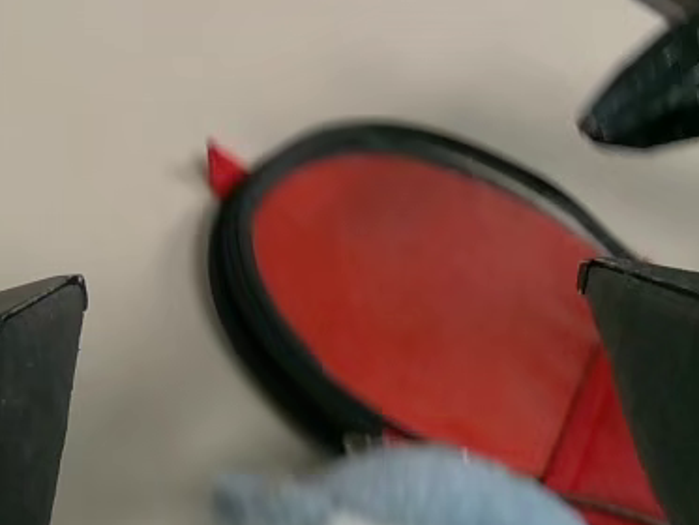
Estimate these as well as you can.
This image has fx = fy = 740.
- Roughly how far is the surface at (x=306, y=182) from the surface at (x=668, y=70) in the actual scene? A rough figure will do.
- about 0.15 meters
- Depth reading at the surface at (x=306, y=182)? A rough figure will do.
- about 0.31 meters
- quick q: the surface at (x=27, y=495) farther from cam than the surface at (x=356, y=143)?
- no
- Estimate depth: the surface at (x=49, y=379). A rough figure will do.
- about 0.09 meters
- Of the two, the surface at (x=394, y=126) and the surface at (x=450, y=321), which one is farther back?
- the surface at (x=394, y=126)
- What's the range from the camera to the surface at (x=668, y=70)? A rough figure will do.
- about 0.19 meters
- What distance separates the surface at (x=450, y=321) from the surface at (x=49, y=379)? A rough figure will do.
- about 0.21 meters
